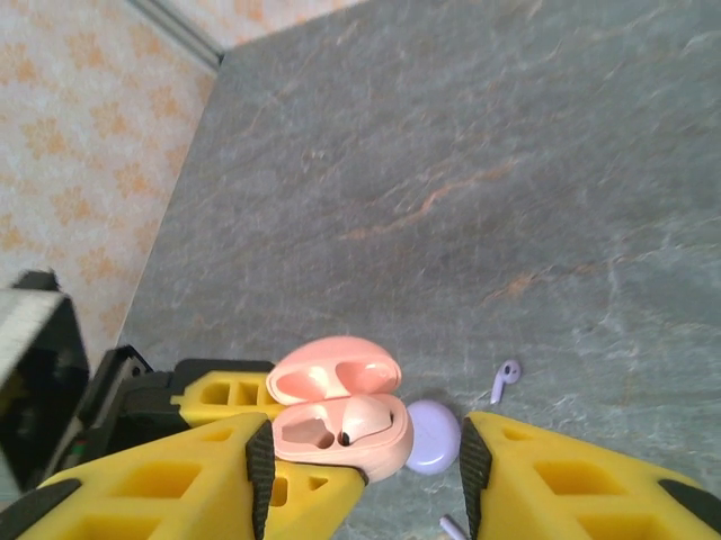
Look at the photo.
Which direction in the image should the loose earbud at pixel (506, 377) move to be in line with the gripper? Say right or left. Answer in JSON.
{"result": "left"}

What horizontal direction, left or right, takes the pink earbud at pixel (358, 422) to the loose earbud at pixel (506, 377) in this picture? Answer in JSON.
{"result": "right"}

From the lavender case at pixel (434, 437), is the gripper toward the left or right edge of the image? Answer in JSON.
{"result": "left"}

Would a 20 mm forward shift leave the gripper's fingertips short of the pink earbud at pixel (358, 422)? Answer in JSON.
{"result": true}

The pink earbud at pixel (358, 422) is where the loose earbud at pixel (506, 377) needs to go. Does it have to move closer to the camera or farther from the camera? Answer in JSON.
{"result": "closer"}

